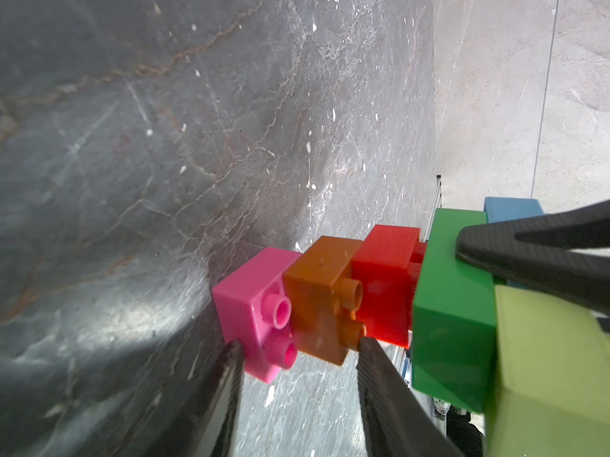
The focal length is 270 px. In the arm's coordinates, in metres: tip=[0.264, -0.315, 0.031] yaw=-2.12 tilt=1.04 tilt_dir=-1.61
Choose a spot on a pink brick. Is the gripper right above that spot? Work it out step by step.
Pink brick: pixel (253, 305)
Spot straight below the gripper: (299, 357)
Gap right in the image ≈ -0.020 m
Gap up in the image ≈ 0.024 m
Image right, in the arm's axes = (cos(yaw), sin(yaw)) = (cos(-2.12), sin(-2.12)) = (-0.522, -0.853)
Image up, in the arm's axes = (-sin(yaw), cos(yaw)) = (0.853, -0.522)
Move = gap right · image right + gap up · image up = -0.020 · (-0.522, -0.853) + 0.024 · (0.853, -0.522) = (0.031, 0.005) m
Goal = tip + move = (0.264, -0.315) + (0.031, 0.005) = (0.295, -0.310) m
Length of the move = √(0.031² + 0.005²) = 0.031 m
Lined up (within 0.02 m)? 0.031 ≥ 0.02, so no
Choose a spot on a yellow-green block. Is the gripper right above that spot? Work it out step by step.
Yellow-green block: pixel (561, 405)
Spot straight below the gripper: (299, 357)
Gap right in the image ≈ -0.011 m (measured parallel to the ground, though from here the point appears right of the landing spot)
Gap up in the image ≈ 0.018 m (measured parallel to the ground, though from here the point appears below the landing spot)
Image right, in the arm's axes = (cos(yaw), sin(yaw)) = (cos(-2.12), sin(-2.12)) = (-0.522, -0.853)
Image up, in the arm's axes = (-sin(yaw), cos(yaw)) = (0.853, -0.522)
Move = gap right · image right + gap up · image up = -0.011 · (-0.522, -0.853) + 0.018 · (0.853, -0.522) = (0.021, 0.000) m
Goal = tip + move = (0.264, -0.315) + (0.021, 0.000) = (0.285, -0.315) m
Length of the move = √(0.021² + 0.000²) = 0.021 m
Lined up (within 0.02 m)? 0.021 ≥ 0.02, so no
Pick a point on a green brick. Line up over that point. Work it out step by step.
Green brick: pixel (454, 303)
Spot straight below the gripper: (299, 357)
Gap right in the image ≈ 0.000 m
Gap up in the image ≈ 0.028 m
Image right, in the arm's axes = (cos(yaw), sin(yaw)) = (cos(-2.12), sin(-2.12)) = (-0.522, -0.853)
Image up, in the arm's axes = (-sin(yaw), cos(yaw)) = (0.853, -0.522)
Move = gap right · image right + gap up · image up = 0.000 · (-0.522, -0.853) + 0.028 · (0.853, -0.522) = (0.024, -0.015) m
Goal = tip + move = (0.264, -0.315) + (0.024, -0.015) = (0.288, -0.330) m
Length of the move = √(0.024² + (-0.015)²) = 0.028 m
Already lined up (within 0.02 m)? 0.028 ≥ 0.02, so no
